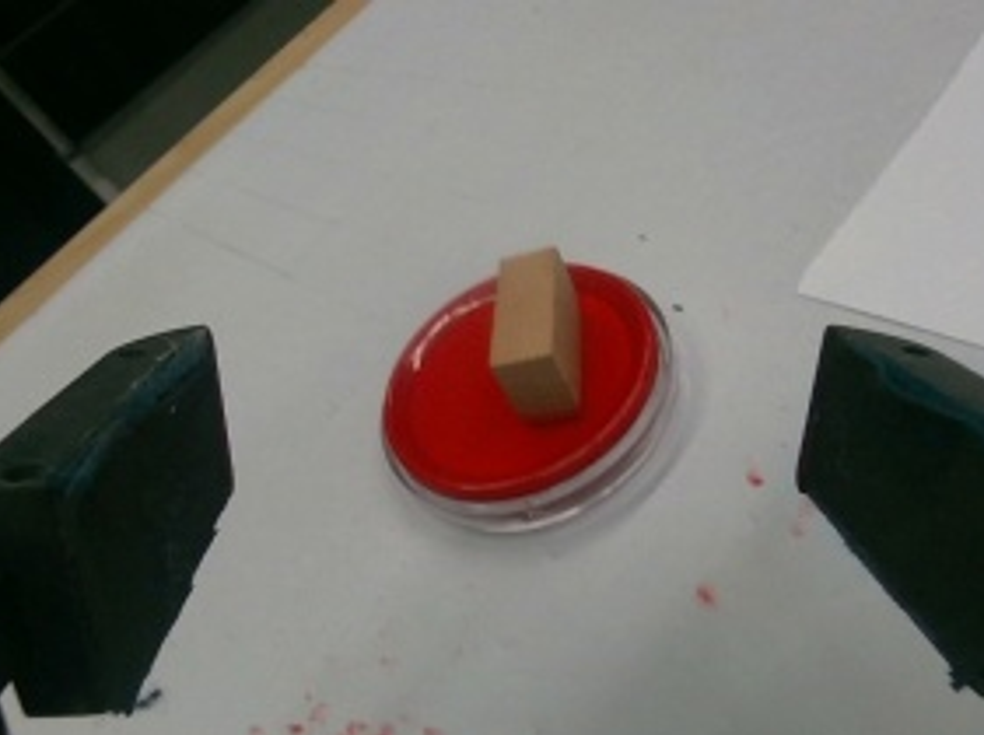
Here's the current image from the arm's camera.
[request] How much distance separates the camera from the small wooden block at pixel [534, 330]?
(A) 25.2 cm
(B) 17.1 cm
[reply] (B) 17.1 cm
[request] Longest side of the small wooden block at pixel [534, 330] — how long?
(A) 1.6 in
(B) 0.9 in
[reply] (A) 1.6 in
